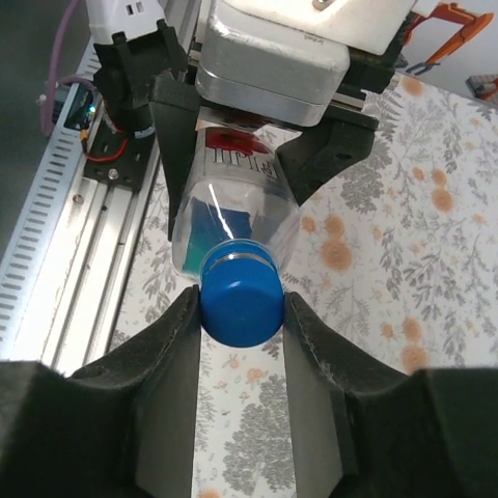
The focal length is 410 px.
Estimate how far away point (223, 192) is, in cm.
17.5
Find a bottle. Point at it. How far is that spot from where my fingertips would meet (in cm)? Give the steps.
Where the fingertips would meet: pixel (244, 299), depth ≈ 14.9 cm
Bottle: pixel (237, 227), depth ≈ 17.5 cm
Ahead = object depth − fingertip depth = 17.5 − 14.9 = 2.6 cm
Right of the fingertips ≈ -0.3 cm
Down from the fingertips ≈ -2.8 cm
Total distance = √(ahead² + right² + down²) = √(2.6² + (-0.3)² + (-2.8)²) = 3.8 cm
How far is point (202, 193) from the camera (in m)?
0.177
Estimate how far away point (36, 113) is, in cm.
50.6
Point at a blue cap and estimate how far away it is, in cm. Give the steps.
Pixel: (241, 284)
Edges: (242, 241), (242, 347)
Size in pixels = 347 − 241 = 106 px
True size ≈ 3.8 cm
Distance from the camera = focal length × true size ÷ size in pixels = 410 × 3.8 ÷ 106 = 14.7 cm
